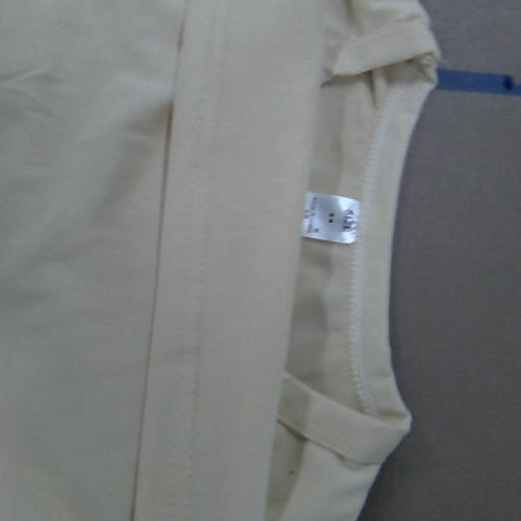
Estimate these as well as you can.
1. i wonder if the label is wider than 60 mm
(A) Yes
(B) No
B
